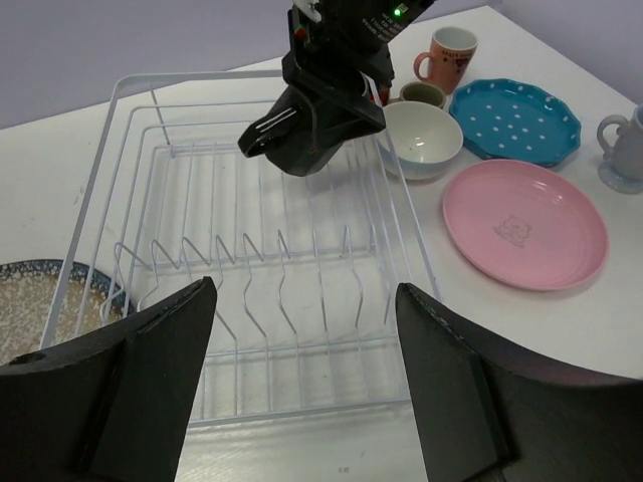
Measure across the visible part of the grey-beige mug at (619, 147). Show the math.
True span: about 10.7 cm
Endpoints: (619, 114), (619, 191)
Apparent span = 191 - 114 = 77 px
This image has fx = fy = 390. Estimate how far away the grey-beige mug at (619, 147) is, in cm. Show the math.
Distance from the camera = focal length * true span / apparent span = 390 * 10.7 / 77 = 54.2 cm
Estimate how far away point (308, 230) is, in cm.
49.0
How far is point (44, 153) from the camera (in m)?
0.551
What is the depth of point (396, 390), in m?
0.386
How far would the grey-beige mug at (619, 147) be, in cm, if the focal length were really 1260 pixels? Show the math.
Distance from the camera = focal length * true span / apparent span = 1260 * 10.7 / 77 = 175.1 cm
